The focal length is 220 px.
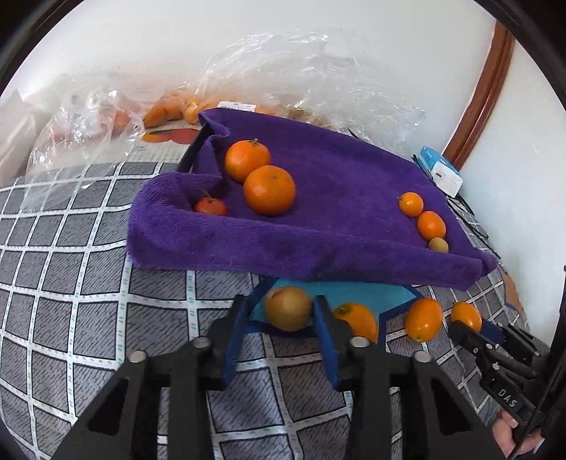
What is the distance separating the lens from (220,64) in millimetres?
243

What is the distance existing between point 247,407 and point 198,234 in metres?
0.096

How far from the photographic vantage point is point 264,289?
135 mm

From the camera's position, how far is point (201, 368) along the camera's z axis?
6.5 centimetres

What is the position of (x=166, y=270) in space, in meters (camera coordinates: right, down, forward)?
(-0.072, 0.016, 0.124)

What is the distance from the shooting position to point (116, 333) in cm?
8.4

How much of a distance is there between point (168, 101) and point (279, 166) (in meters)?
0.224

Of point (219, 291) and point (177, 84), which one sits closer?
point (219, 291)

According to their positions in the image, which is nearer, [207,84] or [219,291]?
[219,291]

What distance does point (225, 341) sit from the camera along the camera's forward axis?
78mm

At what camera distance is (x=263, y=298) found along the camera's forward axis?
0.429ft

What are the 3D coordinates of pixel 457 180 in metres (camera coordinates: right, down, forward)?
(0.406, -0.148, 0.357)

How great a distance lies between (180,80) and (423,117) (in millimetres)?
442

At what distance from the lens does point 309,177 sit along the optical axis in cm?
22.7

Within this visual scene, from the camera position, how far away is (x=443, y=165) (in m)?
0.356

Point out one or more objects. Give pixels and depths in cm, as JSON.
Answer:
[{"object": "yellowish-brown round fruit", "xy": [288, 308], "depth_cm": 10.9}, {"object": "purple towel tray", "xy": [318, 247], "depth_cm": 12.9}]

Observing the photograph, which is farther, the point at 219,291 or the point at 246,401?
the point at 219,291

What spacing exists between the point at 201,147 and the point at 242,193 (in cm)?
6.6
